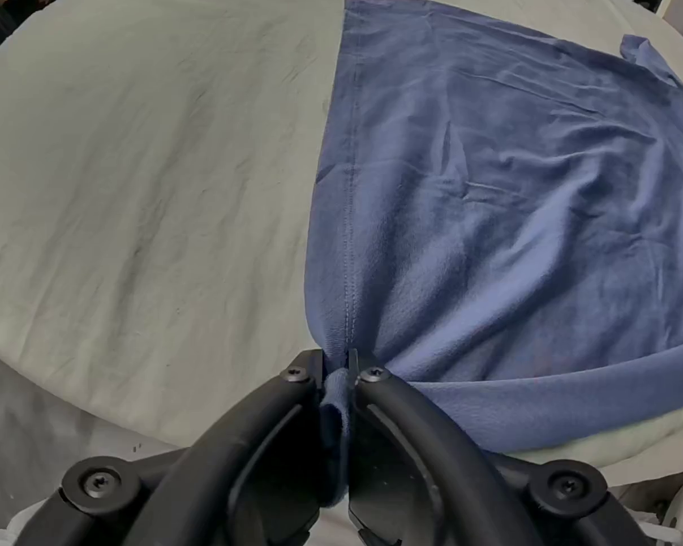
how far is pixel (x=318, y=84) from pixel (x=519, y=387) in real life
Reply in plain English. About 25cm, straight-line.
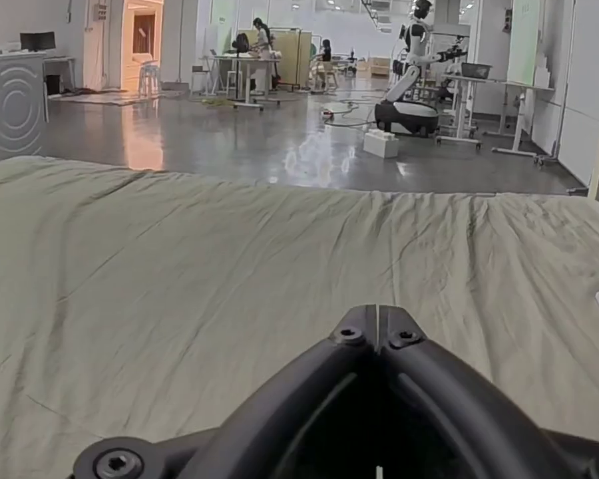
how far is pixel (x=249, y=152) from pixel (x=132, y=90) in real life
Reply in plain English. About 462cm, straight-line.
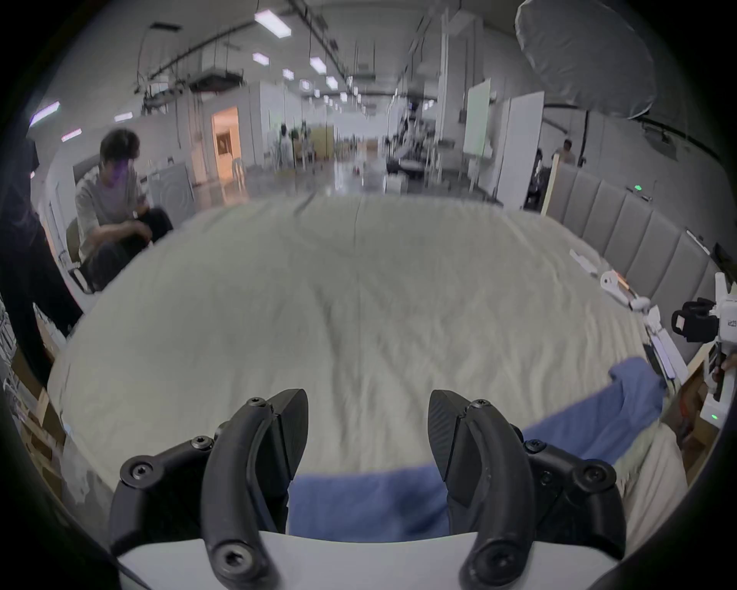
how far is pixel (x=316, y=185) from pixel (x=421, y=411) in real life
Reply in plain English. About 394cm, straight-line.
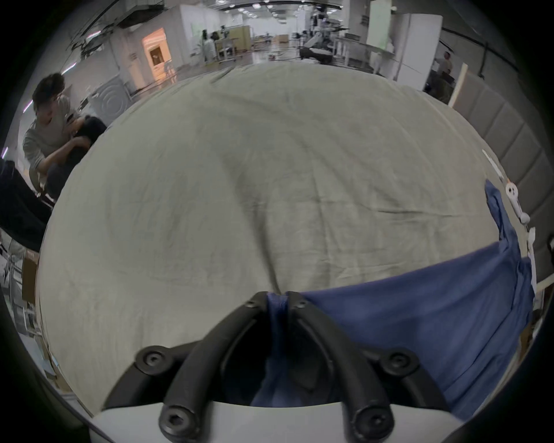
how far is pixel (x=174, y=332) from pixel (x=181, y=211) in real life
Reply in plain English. About 11cm, straight-line.
